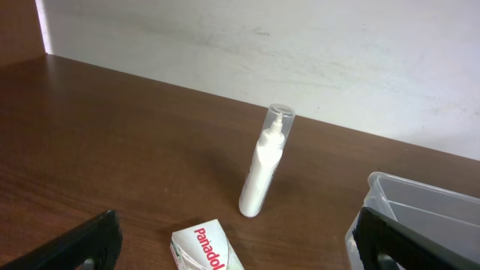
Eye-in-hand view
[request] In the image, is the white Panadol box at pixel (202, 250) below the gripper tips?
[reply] yes
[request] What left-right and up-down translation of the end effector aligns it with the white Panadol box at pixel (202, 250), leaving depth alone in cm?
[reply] 3.5 cm to the left; 12.5 cm down
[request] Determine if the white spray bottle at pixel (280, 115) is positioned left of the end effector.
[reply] no
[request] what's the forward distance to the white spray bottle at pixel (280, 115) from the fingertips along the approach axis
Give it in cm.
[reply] 16.9 cm
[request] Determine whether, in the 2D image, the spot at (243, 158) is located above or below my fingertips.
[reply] above
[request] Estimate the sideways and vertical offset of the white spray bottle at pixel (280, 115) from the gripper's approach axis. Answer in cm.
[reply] 4.2 cm to the right; 2.1 cm down
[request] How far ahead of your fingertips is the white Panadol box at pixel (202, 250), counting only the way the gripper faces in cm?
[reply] 8.6 cm
